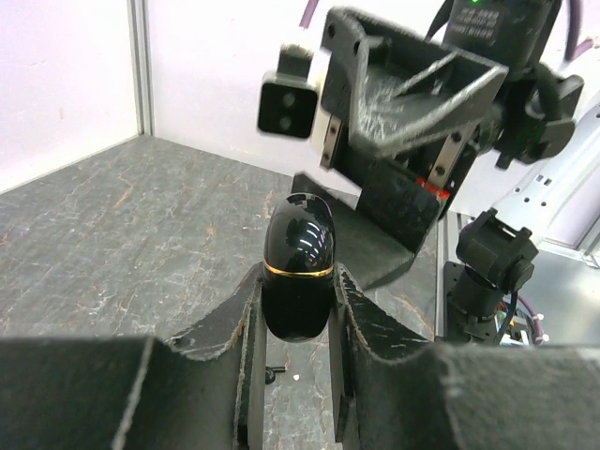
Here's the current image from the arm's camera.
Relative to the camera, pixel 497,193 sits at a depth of 76 cm.
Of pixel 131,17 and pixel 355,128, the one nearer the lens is pixel 355,128.
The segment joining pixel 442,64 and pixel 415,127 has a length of 5 cm.
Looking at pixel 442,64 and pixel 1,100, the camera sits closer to pixel 442,64.
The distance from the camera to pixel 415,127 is 13 cm.
